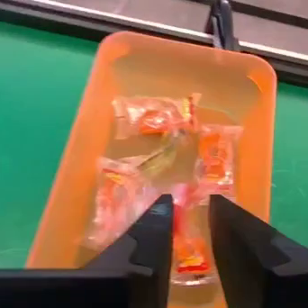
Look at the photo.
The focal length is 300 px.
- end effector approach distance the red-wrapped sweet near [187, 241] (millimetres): 94
